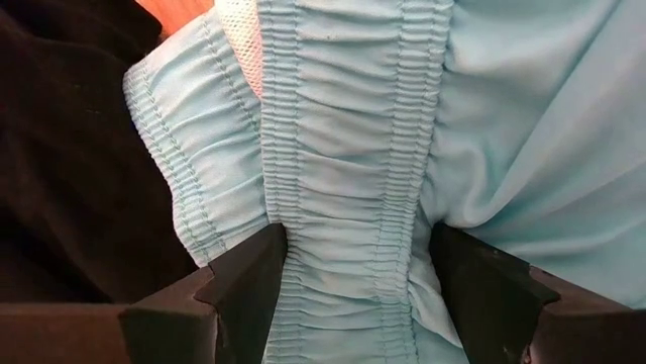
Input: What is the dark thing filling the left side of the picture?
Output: black or dark brown fabric
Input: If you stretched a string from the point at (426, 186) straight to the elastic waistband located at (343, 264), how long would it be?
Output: 3.4 cm.
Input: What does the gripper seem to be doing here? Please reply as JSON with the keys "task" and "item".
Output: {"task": "handling clothing", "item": "light blue garment with a gathered elastic band"}
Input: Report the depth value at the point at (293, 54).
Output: 8.8 cm.
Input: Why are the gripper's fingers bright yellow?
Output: They aren't yellow; the gripper's fingers are dark, close to black.
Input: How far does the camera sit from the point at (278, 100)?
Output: 9.2 cm.
